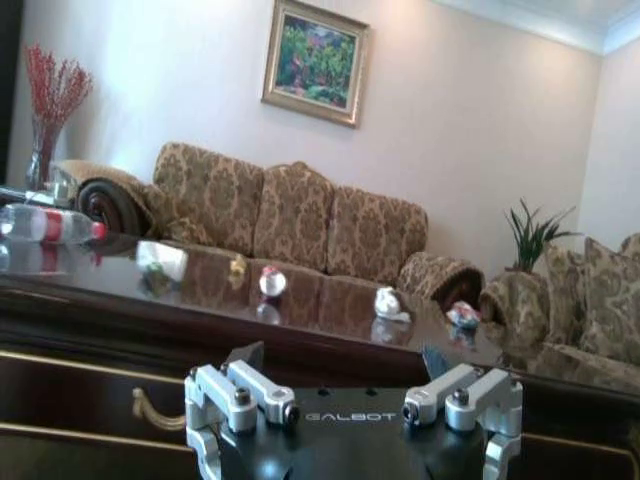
Between point x=316, y=57 and point x=280, y=340, what's closest to the camera?
point x=280, y=340
Between point x=523, y=116 and point x=283, y=229, what's closest to the camera?
point x=283, y=229
Between point x=379, y=30 and point x=589, y=454, what's closest to the camera?
point x=589, y=454
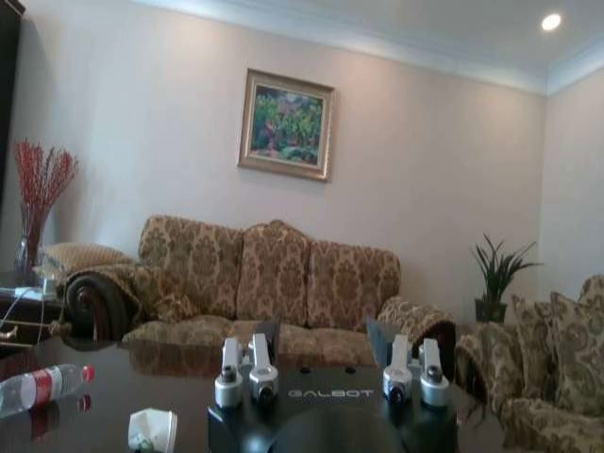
Between point x=394, y=315 and point x=288, y=58, what's closest to the camera?
point x=394, y=315
Between point x=565, y=108 and point x=223, y=253, what's closest to the camera?
point x=223, y=253
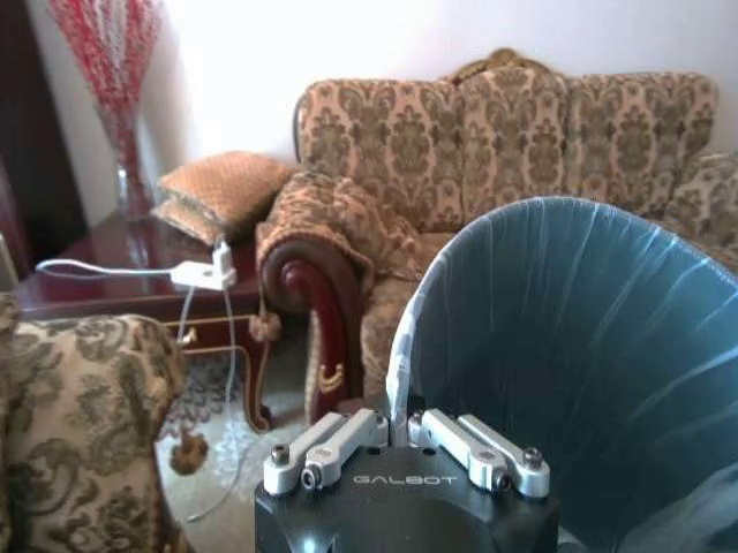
Between point x=241, y=122 and point x=558, y=419, what's closest to the camera?
point x=558, y=419
Between point x=497, y=315 and point x=69, y=384, what's closest to the camera?
point x=497, y=315
